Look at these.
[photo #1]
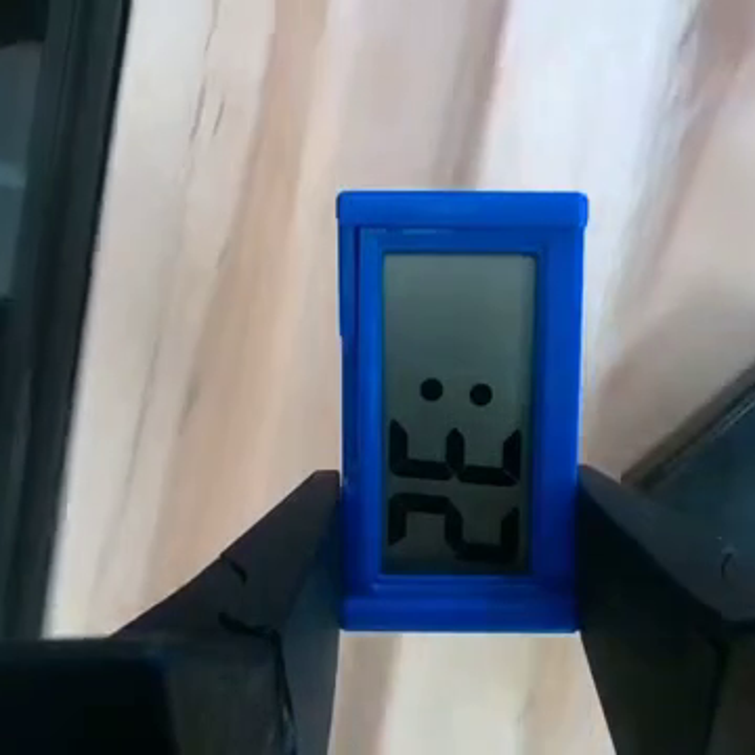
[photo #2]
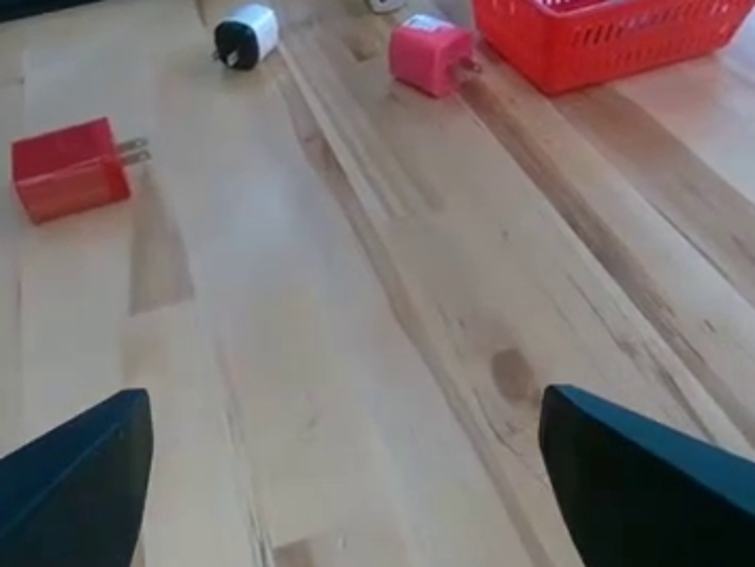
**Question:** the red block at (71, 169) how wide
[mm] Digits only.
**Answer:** 56

